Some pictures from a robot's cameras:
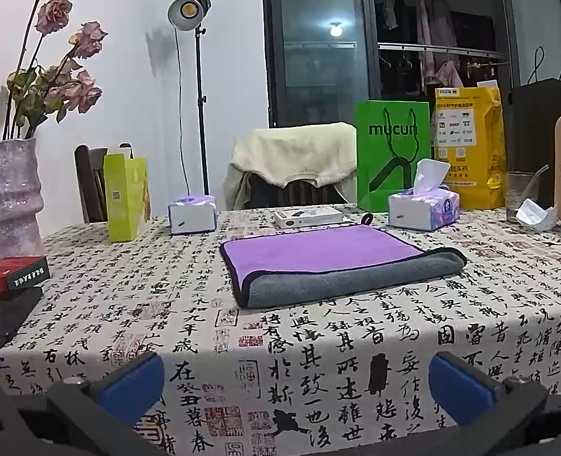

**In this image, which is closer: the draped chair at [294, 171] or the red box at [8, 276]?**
the red box

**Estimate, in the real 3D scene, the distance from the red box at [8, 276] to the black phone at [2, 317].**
11.2cm

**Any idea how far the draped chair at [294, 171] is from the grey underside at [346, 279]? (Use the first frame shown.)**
136.4cm

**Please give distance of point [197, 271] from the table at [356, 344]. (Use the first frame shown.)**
29.5cm

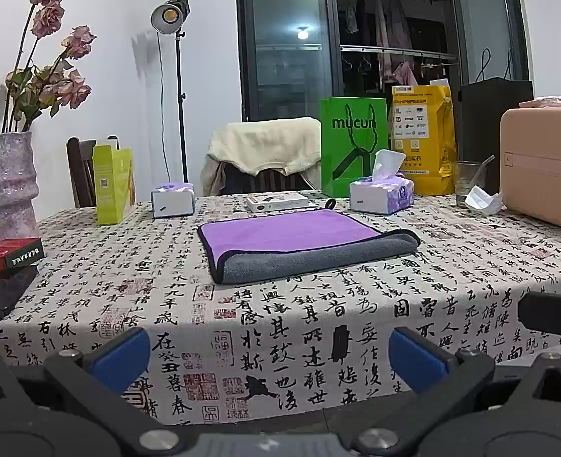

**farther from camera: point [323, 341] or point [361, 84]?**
point [361, 84]

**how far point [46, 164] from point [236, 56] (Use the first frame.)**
153.0cm

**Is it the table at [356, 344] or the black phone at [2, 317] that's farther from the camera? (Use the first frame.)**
the black phone

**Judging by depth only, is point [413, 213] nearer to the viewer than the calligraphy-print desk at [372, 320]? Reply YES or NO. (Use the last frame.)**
NO

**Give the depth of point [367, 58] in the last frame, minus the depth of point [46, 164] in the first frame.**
222.0cm

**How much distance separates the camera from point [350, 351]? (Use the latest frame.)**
37.0cm

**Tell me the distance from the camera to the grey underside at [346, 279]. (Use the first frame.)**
46.7cm

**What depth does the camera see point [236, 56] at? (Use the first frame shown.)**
222.5cm

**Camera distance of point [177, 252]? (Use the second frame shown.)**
57.0cm

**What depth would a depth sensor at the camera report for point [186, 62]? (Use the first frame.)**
206.5cm

